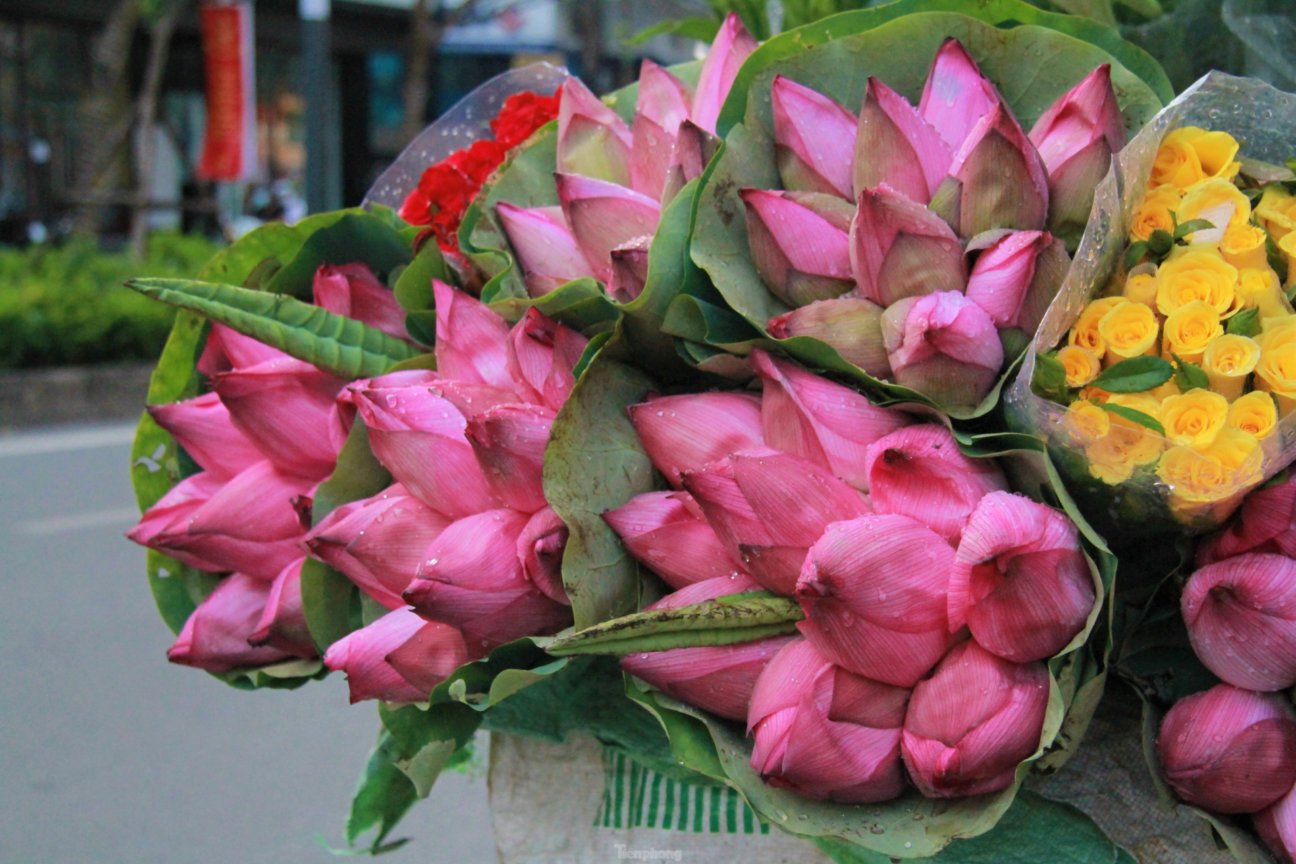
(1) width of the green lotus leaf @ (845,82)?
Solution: 0.298 metres
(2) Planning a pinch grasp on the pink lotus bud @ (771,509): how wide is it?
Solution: 0.068 metres
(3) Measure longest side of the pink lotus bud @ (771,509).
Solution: 0.099 metres
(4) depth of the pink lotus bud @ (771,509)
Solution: 0.979 metres
